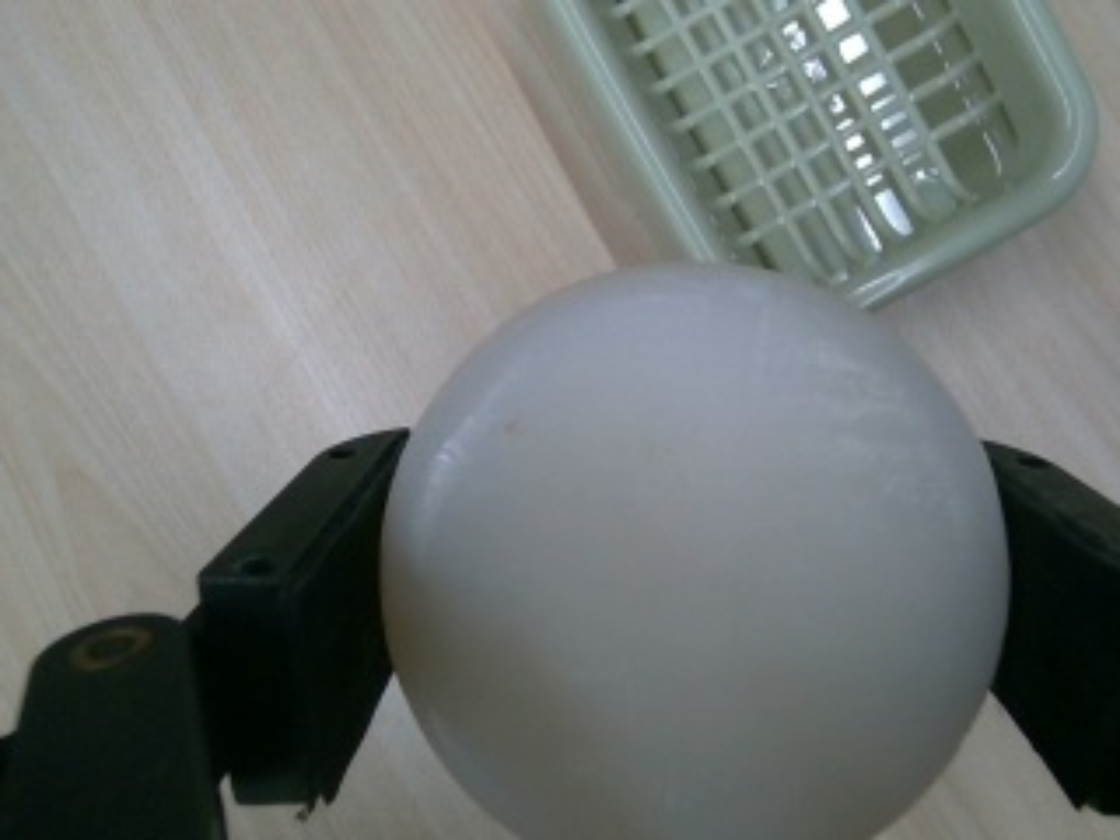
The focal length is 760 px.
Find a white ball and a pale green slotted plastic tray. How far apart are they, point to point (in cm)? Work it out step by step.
White ball: pixel (694, 544), depth ≈ 7.1 cm
Pale green slotted plastic tray: pixel (848, 134), depth ≈ 17.5 cm
Offset across the image ≈ 9.1 cm
Depth offset = 17.5 − 7.1 = 10.4 cm
Total distance = √(offset across the image² + depth offset²) = √(9.1² + 10.4²) = 13.8 cm
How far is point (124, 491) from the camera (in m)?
0.20
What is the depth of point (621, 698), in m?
0.07
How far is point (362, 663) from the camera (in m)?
0.08
